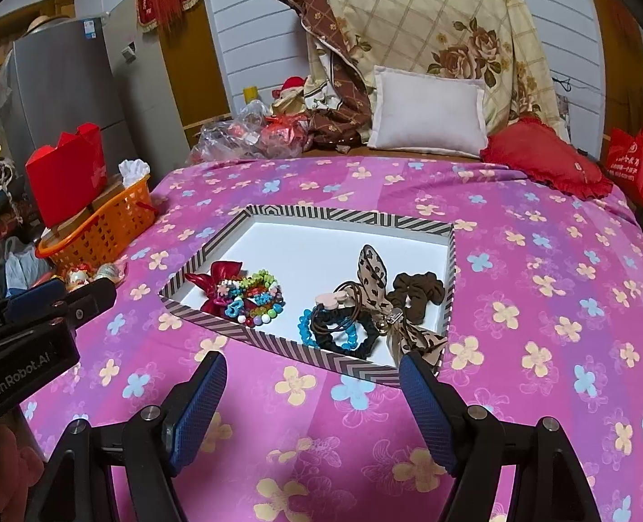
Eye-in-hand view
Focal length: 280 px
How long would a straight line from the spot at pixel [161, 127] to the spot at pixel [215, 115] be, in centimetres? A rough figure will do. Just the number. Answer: 43
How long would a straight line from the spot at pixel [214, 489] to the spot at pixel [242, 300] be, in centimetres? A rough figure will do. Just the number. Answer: 21
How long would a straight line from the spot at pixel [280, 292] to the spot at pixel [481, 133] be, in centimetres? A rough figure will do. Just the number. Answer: 86
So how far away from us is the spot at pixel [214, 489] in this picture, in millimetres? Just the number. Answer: 159
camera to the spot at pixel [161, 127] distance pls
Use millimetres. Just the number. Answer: 1323
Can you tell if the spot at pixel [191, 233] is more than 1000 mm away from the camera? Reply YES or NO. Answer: NO.
